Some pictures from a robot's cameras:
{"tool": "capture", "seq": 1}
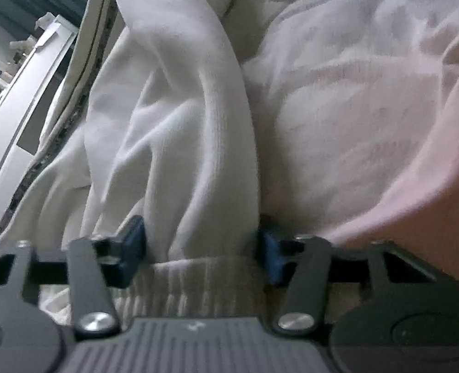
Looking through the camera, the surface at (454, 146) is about 11.1 centimeters away.
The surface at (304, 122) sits 17.9 centimeters from the camera.
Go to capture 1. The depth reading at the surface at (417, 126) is 13.1 centimeters.
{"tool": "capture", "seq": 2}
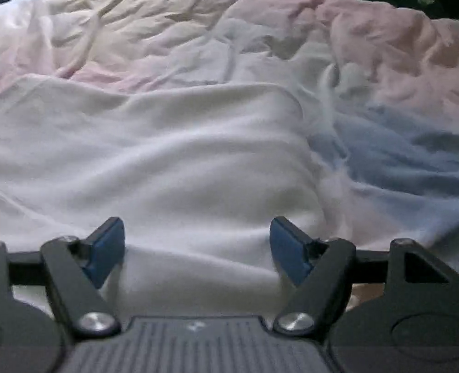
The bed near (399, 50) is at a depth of 40.7 centimeters.
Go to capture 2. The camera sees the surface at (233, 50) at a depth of 40.0 centimeters.
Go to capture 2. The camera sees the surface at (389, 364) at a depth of 4.7 centimeters.
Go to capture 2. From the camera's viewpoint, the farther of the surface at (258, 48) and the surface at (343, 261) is the surface at (258, 48).
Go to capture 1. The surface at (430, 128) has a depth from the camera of 12.5 centimeters.
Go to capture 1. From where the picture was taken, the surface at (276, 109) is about 19.9 centimeters away.
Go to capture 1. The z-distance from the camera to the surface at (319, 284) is 7.5 centimeters.
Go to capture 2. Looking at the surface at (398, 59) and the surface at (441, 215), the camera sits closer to the surface at (441, 215).
